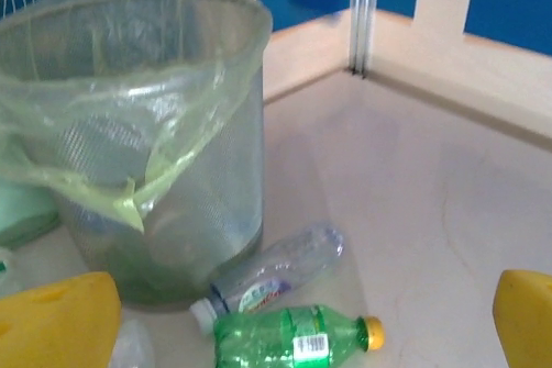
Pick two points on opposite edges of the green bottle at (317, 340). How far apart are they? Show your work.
Real size ≈ 15.7 cm
Endpoints: (215, 350), (383, 334)
Apparent size = √((383 - 215)² + (350 - 334)²) = 169 px
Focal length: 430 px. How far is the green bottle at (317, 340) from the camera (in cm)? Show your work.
Depth = focal length · real size / apparent size = 430 · 15.7 / 169 = 39.9 cm
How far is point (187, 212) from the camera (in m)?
0.39
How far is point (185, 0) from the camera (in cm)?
50.2
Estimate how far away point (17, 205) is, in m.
0.52
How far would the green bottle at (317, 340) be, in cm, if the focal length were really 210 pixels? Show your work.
Depth = focal length · real size / apparent size = 210 · 15.7 / 169 = 19.5 cm
